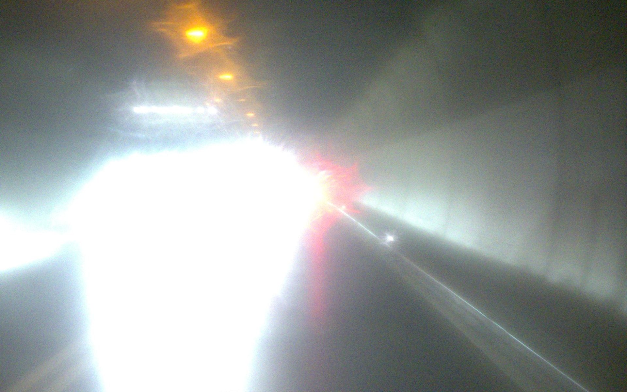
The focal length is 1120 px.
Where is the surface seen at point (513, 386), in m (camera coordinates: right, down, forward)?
(1.48, 1.42, 8.19)

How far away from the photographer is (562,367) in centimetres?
835

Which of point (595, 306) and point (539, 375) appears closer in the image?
point (539, 375)

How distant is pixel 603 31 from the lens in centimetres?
1205

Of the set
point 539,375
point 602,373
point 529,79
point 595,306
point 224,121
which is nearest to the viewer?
point 602,373

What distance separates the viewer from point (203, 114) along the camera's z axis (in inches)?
1352

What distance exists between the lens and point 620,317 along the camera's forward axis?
1061cm

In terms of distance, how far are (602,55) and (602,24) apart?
1.19 feet

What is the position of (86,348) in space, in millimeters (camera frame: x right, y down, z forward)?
(-2017, 1389, 10028)

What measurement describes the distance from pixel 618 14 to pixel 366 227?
1948cm

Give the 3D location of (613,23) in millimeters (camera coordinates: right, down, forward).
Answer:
(3142, -1742, 11651)

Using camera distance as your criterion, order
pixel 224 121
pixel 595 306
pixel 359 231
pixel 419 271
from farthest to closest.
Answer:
pixel 224 121 > pixel 359 231 > pixel 419 271 > pixel 595 306

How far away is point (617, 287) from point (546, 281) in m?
2.44

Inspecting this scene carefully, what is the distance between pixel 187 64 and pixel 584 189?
2211 centimetres

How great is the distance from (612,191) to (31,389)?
6.49m

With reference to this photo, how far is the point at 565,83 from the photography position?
14.2 m

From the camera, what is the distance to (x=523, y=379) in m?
8.34

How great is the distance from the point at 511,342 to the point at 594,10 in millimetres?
4727

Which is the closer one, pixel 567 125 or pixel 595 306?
pixel 595 306

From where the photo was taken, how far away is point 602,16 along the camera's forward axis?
472 inches

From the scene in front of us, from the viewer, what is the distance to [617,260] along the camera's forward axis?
11.4m

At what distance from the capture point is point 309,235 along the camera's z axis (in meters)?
30.9

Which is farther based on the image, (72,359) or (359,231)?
(359,231)
